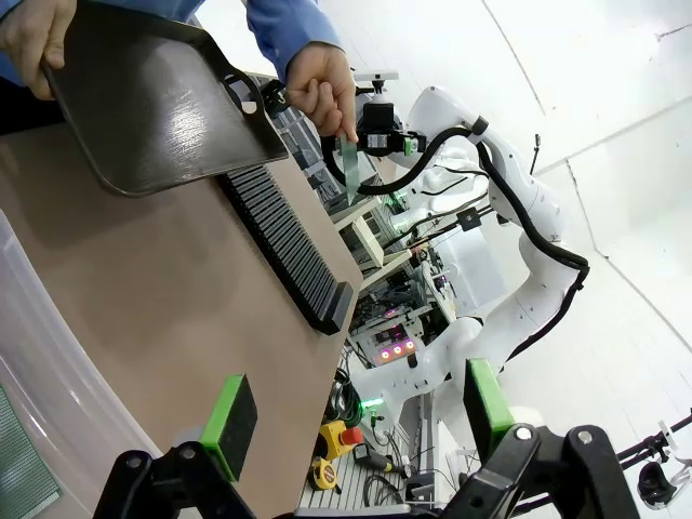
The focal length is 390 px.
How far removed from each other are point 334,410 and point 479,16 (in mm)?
4106

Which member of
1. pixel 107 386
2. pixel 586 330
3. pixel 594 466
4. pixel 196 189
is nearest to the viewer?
pixel 594 466

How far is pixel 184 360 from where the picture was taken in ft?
1.412

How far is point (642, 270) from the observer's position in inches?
135.08

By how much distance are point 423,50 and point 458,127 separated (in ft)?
11.763

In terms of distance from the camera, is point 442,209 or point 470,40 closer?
point 442,209

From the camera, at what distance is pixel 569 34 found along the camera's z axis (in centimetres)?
324.4

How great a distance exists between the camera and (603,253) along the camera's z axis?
4.149 metres

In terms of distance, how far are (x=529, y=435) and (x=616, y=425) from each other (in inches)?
126.70

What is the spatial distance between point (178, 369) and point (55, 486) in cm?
21.2

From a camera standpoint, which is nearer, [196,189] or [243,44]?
[196,189]

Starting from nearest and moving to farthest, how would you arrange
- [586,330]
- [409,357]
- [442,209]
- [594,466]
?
[594,466] < [409,357] < [442,209] < [586,330]

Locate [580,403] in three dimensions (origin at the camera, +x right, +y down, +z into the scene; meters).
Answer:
(1.969, 1.162, 2.742)

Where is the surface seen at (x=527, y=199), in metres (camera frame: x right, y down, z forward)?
(0.360, -0.131, 0.715)

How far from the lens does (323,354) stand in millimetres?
743

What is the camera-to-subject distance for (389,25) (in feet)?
11.702

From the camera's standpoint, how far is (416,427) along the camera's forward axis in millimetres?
1361

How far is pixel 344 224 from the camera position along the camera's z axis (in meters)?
2.154

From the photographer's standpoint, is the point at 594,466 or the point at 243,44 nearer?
the point at 594,466

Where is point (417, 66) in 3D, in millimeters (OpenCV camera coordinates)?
(766, -2105, 3743)

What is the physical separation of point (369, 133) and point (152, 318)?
431 millimetres

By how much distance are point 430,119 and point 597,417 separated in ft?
9.727

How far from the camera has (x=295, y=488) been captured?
1.610 ft
